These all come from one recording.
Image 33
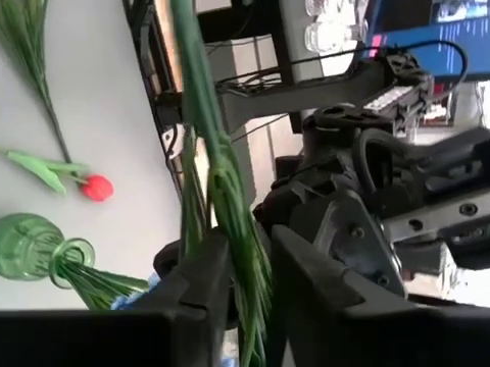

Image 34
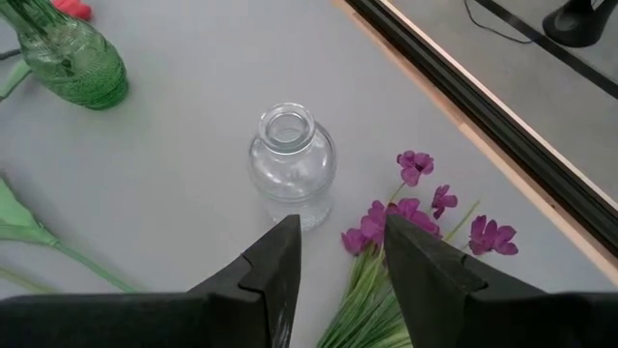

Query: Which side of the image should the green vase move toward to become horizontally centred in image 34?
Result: right
